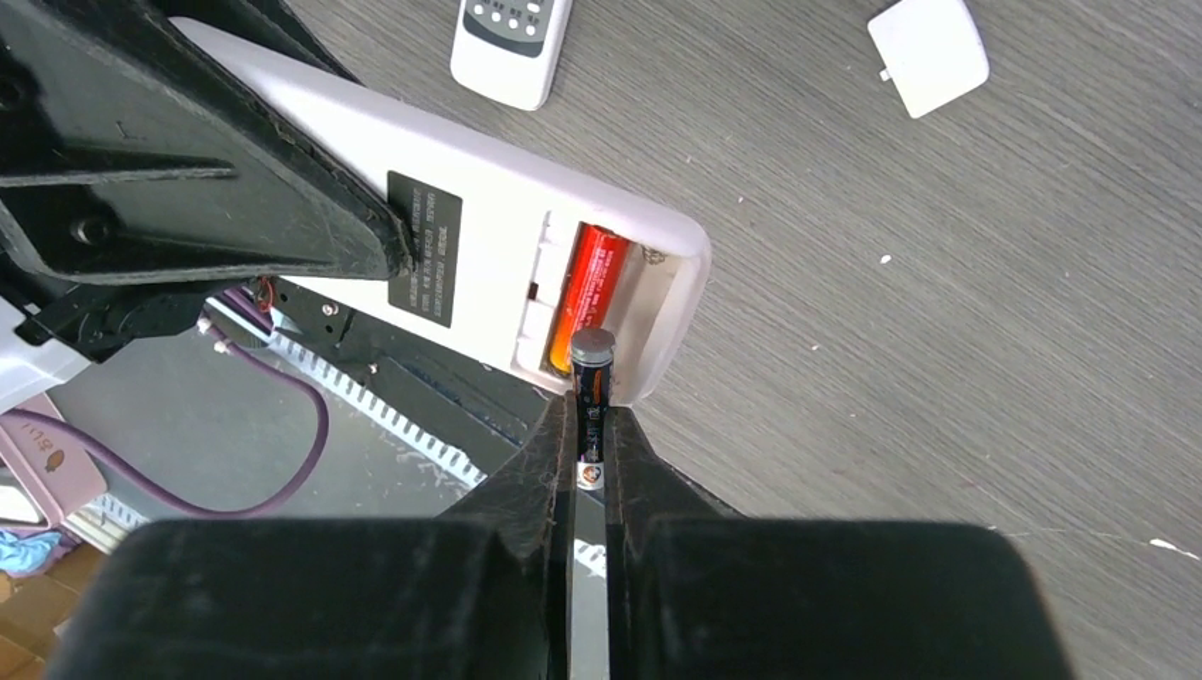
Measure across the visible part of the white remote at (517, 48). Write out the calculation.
Real size ≈ 5.5 cm
Edges: (455, 35), (557, 57)
Size in pixels = √((557 − 455)² + (57 − 35)²) = 104 px
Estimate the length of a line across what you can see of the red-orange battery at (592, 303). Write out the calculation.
Real size ≈ 1.0 cm
Edges: (564, 295), (609, 308)
Size in pixels = √((609 − 564)² + (308 − 295)²) = 47 px
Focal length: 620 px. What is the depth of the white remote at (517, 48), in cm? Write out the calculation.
Depth = focal length × real size ÷ size in pixels = 620 × 5.5 ÷ 104 = 32.8 cm
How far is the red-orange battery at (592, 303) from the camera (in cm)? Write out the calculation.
Depth = focal length × real size ÷ size in pixels = 620 × 1.0 ÷ 47 = 13.2 cm
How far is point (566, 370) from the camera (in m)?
0.145
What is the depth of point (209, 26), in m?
0.131
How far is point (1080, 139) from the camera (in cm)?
26.8
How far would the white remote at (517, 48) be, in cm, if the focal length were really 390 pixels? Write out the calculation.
Depth = focal length × real size ÷ size in pixels = 390 × 5.5 ÷ 104 = 20.6 cm
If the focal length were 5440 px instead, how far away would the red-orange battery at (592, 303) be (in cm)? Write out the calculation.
Depth = focal length × real size ÷ size in pixels = 5440 × 1.0 ÷ 47 = 115.7 cm
